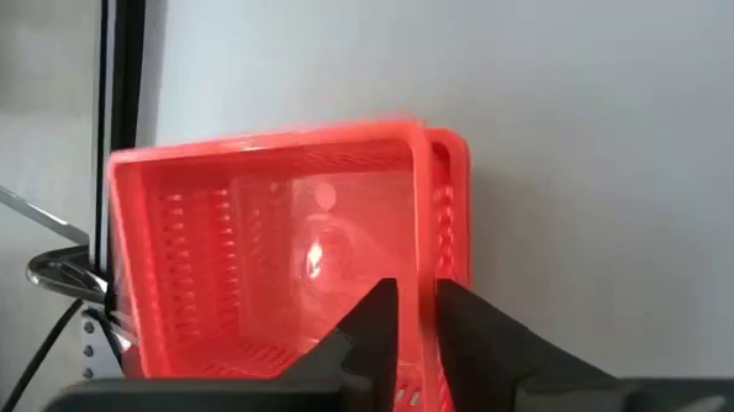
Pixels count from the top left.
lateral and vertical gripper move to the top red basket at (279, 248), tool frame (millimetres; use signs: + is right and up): -66, -31
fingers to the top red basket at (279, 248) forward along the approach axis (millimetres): 104
